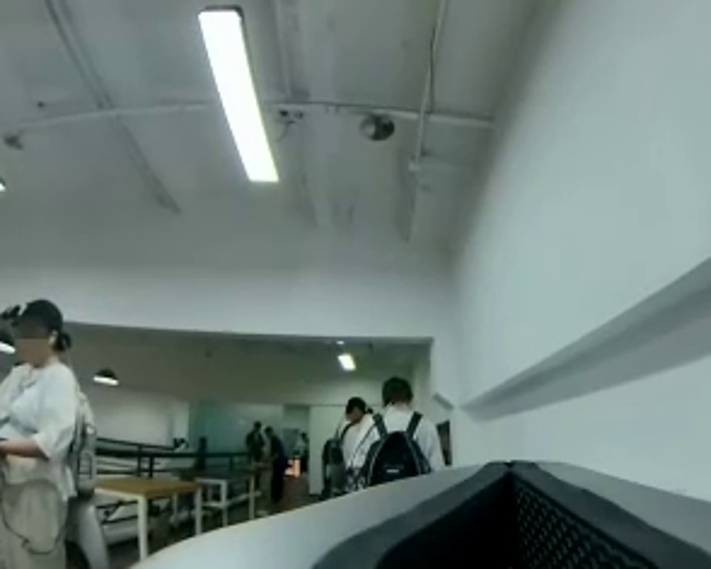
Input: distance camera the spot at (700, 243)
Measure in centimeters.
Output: Roughly 48cm from the viewpoint.
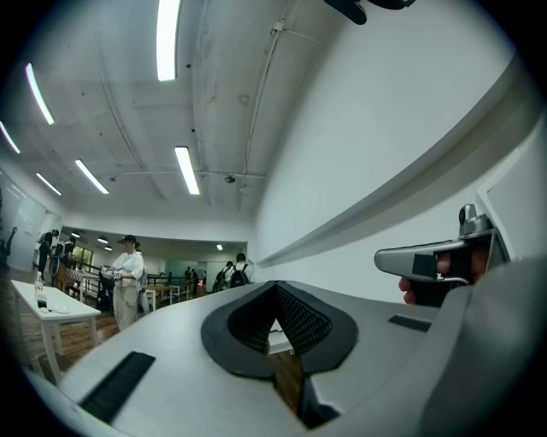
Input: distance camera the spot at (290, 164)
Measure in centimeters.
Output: Roughly 144cm from the viewpoint.
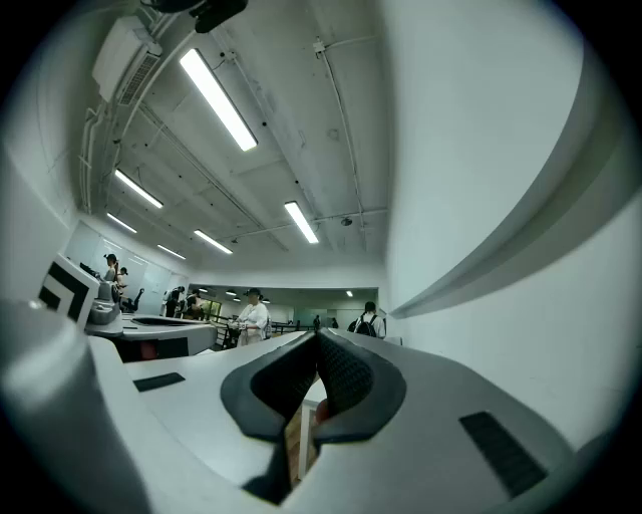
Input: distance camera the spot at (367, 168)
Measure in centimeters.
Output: Roughly 183cm from the viewpoint.
